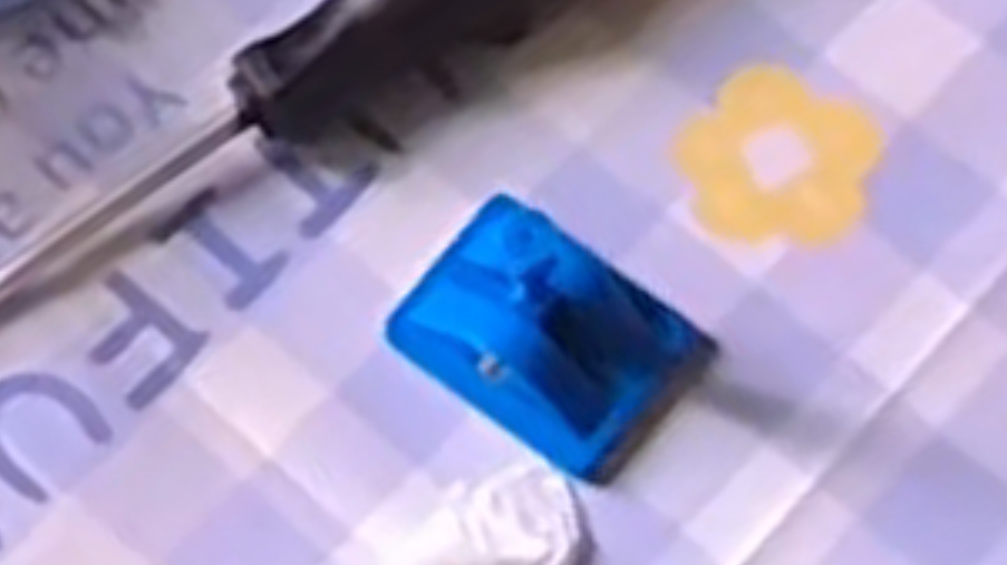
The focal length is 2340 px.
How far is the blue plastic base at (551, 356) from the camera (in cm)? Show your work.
Endpoints: (435, 257), (658, 421)
Actual span ≈ 4.8 cm
Span in the image = sqrt((658 - 435)^2 + (421 - 257)^2) = 277 px
Depth = focal length * actual span / span in the image = 2340 * 4.8 / 277 = 40.5 cm
